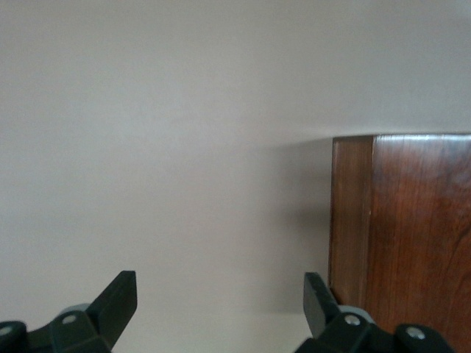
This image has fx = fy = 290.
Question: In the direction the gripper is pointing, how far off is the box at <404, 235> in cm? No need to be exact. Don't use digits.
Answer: twenty-five centimetres

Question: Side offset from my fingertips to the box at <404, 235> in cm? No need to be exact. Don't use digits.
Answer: right by twenty-five centimetres

